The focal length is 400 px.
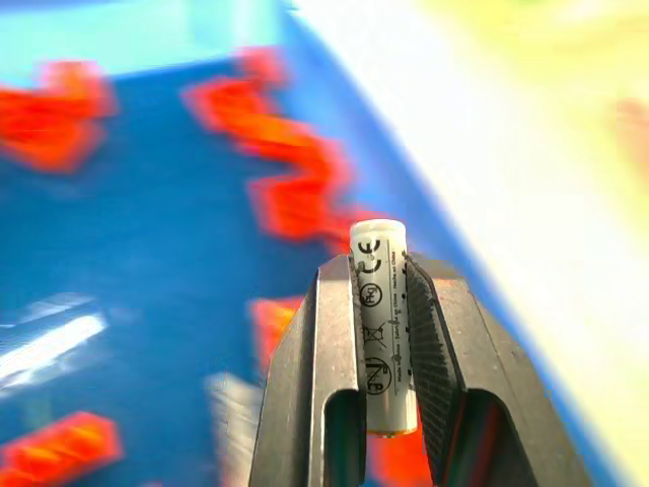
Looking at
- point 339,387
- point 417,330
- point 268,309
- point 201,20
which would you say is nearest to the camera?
point 339,387

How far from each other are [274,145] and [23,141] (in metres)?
0.13

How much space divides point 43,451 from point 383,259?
0.472ft

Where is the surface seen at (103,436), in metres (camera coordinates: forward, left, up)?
(0.148, 0.081, -0.073)

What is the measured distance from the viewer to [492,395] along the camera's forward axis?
0.06 metres

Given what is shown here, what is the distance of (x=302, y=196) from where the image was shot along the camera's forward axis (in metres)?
0.21

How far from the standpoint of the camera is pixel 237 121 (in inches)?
9.13

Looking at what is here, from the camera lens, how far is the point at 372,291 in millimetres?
93

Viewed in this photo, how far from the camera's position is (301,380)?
6.2cm

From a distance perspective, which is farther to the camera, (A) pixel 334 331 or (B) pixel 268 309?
(B) pixel 268 309

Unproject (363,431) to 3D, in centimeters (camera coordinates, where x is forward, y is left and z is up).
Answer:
(6.3, -0.7, -3.0)

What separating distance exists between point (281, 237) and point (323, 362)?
14.2 cm

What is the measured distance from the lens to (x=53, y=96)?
22.0 centimetres

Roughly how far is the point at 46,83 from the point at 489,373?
26.6cm

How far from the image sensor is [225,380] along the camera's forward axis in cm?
16.4

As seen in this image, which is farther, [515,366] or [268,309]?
[268,309]

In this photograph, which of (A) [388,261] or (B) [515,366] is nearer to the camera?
(B) [515,366]

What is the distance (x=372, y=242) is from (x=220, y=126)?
16.5 cm

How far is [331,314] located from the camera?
0.233 feet

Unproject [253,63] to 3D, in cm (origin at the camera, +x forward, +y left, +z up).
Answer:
(25.3, 4.2, 11.4)

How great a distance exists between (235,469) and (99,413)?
2.23 inches

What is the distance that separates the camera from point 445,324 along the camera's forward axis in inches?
2.62

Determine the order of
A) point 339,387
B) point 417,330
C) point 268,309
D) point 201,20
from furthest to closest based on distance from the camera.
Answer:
point 201,20 → point 268,309 → point 417,330 → point 339,387
